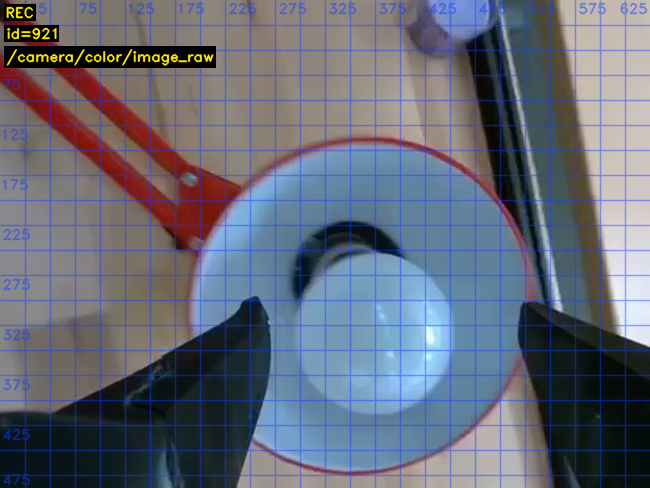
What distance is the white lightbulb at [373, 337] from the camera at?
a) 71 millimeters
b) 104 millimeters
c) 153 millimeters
c) 153 millimeters
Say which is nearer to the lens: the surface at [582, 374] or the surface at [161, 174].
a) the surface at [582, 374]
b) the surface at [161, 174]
a) the surface at [582, 374]
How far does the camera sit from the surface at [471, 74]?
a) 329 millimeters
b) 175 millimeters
a) 329 millimeters
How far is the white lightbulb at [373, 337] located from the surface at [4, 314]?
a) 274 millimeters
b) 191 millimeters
b) 191 millimeters
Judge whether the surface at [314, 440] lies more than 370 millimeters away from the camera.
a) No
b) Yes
a) No
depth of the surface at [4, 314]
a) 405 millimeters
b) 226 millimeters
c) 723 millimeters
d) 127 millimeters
b) 226 millimeters
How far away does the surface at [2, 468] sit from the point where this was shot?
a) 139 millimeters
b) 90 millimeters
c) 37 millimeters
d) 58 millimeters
c) 37 millimeters
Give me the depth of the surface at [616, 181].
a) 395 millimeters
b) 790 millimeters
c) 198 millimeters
a) 395 millimeters
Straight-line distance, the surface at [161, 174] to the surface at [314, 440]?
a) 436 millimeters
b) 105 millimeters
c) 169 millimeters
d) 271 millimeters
c) 169 millimeters
